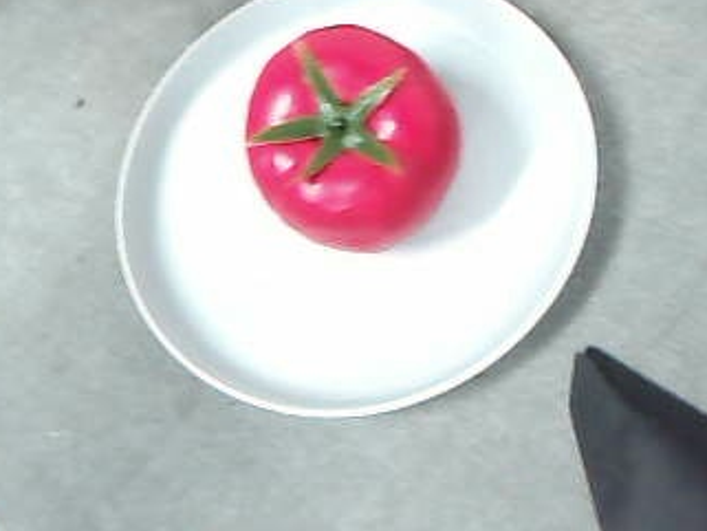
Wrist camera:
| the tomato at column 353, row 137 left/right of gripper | Right |
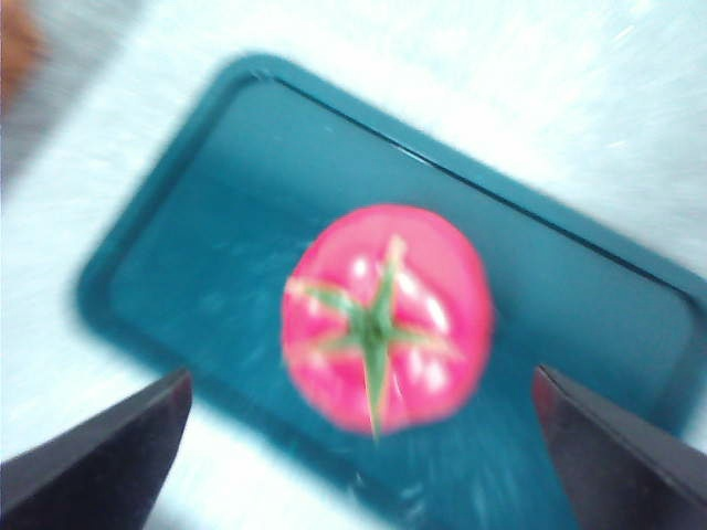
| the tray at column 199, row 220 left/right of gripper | Left |
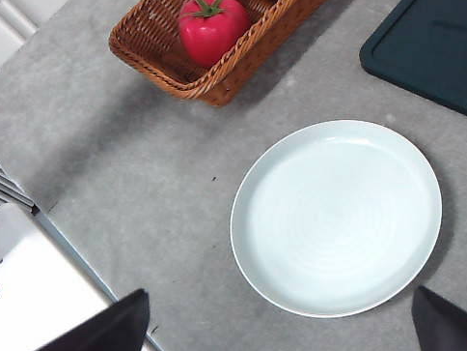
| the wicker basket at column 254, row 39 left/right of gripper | Left |
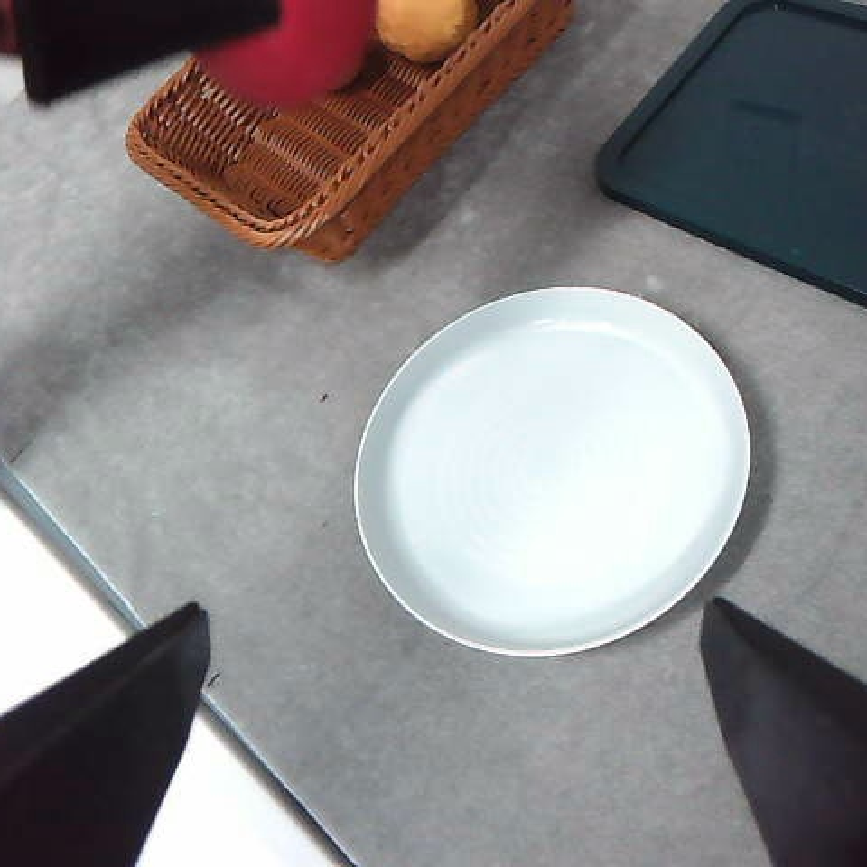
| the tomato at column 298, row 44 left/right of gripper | Left |
